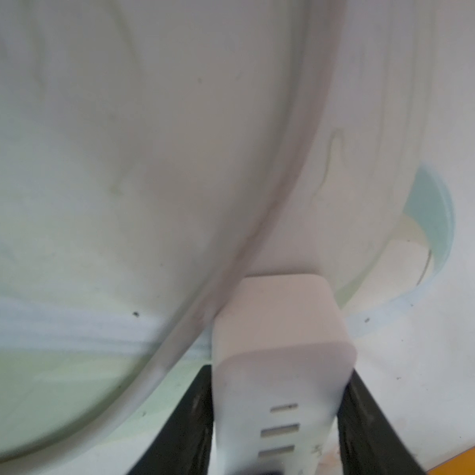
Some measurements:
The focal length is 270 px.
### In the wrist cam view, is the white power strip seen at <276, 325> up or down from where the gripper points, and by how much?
3.3 cm up

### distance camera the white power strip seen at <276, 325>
7.3 cm

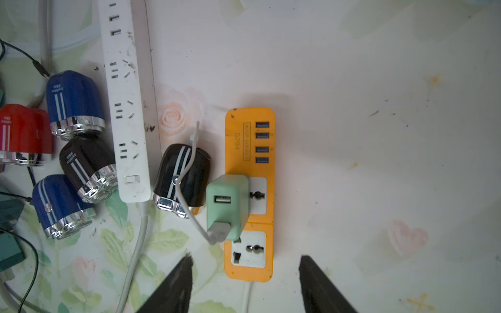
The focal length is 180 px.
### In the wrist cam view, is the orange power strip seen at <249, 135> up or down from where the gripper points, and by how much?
3.4 cm up

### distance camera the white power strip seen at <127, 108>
19.4 cm

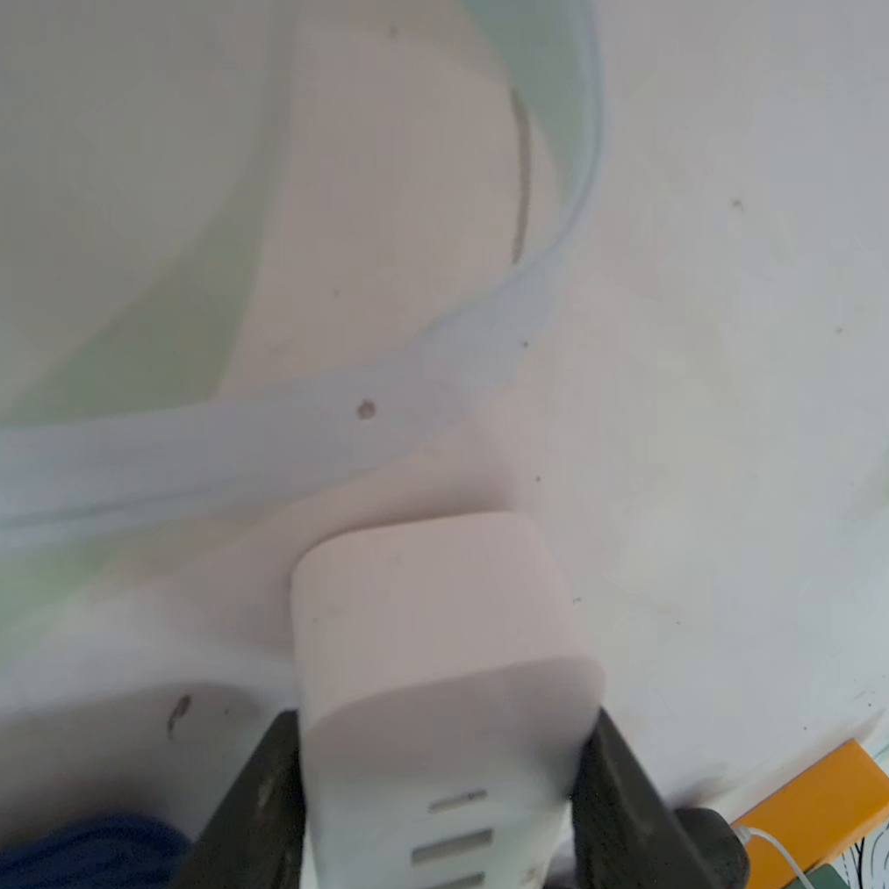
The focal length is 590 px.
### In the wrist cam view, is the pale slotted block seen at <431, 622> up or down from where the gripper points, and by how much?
3.3 cm up

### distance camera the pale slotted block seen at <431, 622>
7.4 cm

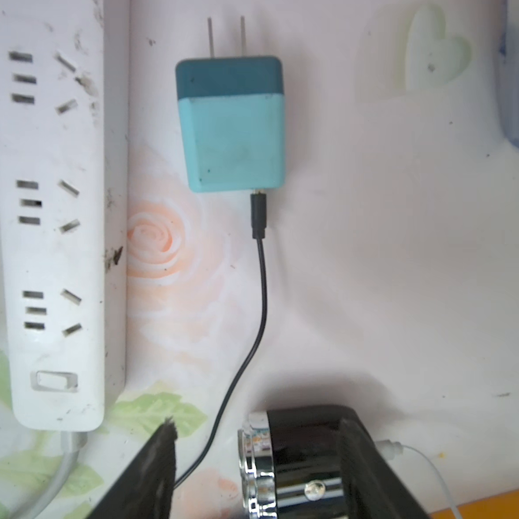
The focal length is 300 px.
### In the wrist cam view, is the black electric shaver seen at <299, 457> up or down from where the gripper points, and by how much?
5.6 cm down

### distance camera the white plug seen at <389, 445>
17.9 cm

